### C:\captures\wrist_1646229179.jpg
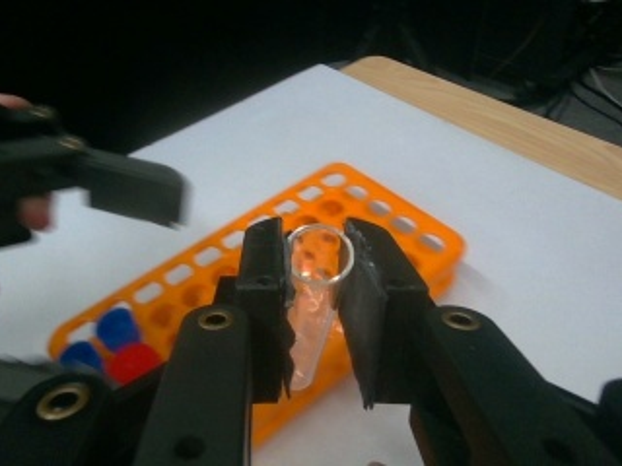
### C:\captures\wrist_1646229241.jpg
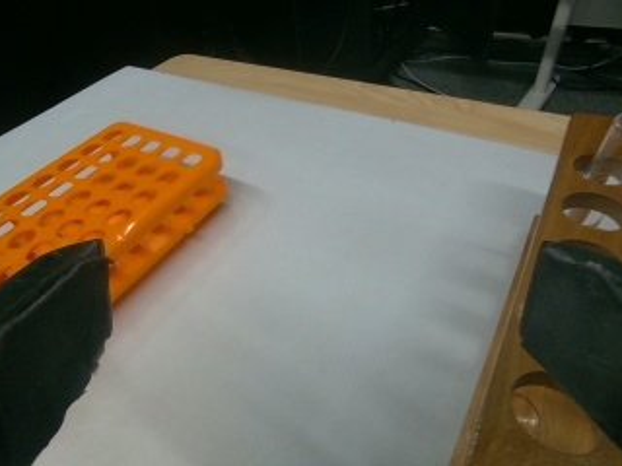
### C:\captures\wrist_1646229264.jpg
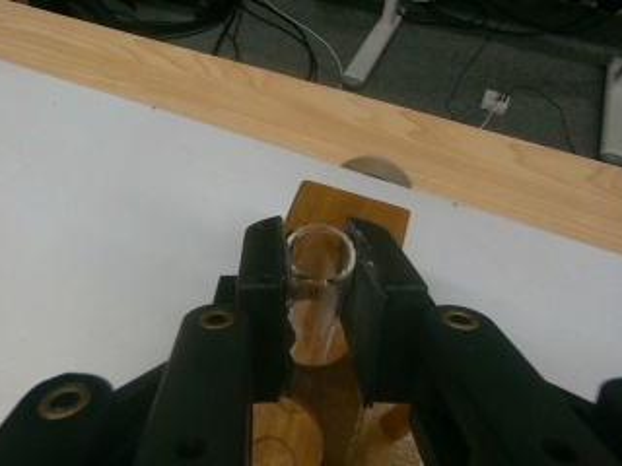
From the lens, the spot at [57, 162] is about 24 centimeters away.
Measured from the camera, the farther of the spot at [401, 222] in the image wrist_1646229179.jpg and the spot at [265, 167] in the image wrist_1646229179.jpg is the spot at [265, 167] in the image wrist_1646229179.jpg.
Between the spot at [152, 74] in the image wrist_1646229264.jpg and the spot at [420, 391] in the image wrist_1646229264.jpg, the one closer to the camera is the spot at [420, 391] in the image wrist_1646229264.jpg.
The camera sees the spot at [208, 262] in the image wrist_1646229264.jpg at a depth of 21 centimeters.
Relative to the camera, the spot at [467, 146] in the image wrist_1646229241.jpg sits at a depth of 36 centimeters.
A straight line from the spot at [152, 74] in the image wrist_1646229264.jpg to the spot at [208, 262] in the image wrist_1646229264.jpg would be 20 centimeters long.
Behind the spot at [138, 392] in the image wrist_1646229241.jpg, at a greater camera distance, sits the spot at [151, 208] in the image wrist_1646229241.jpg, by 4 centimeters.
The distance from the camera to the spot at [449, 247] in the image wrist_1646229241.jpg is 28 centimeters.
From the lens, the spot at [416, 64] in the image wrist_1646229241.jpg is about 187 centimeters away.
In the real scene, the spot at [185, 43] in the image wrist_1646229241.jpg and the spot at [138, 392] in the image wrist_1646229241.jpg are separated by 148 centimeters, point to point.
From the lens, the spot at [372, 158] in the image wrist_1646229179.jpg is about 41 centimeters away.
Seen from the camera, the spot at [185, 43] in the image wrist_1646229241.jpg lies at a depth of 145 centimeters.
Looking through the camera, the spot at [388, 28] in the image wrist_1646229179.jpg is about 145 centimeters away.
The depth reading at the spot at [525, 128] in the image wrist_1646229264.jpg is 129 centimeters.
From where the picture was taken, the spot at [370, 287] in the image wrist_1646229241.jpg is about 26 centimeters away.
